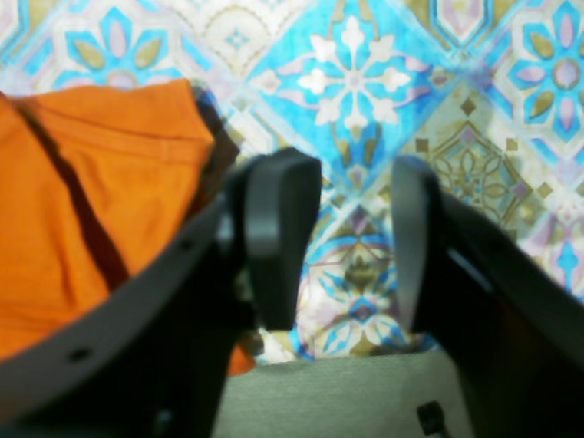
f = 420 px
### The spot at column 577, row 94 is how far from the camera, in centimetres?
Estimated at 22.1 centimetres.

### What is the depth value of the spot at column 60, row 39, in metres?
It's roughly 0.229 metres from the lens.

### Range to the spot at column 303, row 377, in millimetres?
The spot at column 303, row 377 sits about 1056 millimetres away.

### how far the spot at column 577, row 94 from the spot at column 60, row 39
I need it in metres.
I get 0.283 metres.

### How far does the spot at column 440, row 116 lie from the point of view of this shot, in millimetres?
I'd say 224 millimetres.

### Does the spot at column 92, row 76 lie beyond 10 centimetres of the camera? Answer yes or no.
yes

